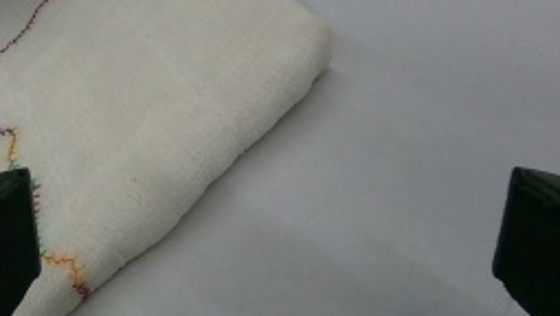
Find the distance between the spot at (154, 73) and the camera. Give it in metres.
0.152m.

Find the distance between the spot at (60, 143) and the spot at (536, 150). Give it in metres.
0.143m.

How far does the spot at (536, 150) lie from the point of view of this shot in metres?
0.149m.

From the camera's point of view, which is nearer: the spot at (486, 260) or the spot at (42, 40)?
The spot at (486, 260).

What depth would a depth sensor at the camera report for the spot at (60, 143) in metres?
0.141m.

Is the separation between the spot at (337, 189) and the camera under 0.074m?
No.

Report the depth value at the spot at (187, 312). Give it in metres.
0.128m.

